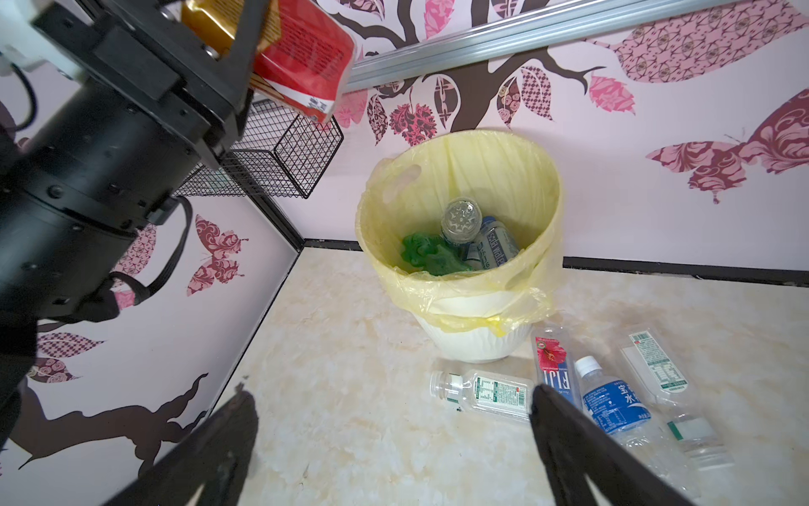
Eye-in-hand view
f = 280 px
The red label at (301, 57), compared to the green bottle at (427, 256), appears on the left side in the image.
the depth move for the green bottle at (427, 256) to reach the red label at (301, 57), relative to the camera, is closer
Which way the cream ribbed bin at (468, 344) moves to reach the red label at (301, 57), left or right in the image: left.
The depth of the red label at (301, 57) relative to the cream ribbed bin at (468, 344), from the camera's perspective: closer.
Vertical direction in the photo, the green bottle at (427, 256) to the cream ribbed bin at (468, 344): down.
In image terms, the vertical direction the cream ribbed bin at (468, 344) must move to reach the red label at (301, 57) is up.
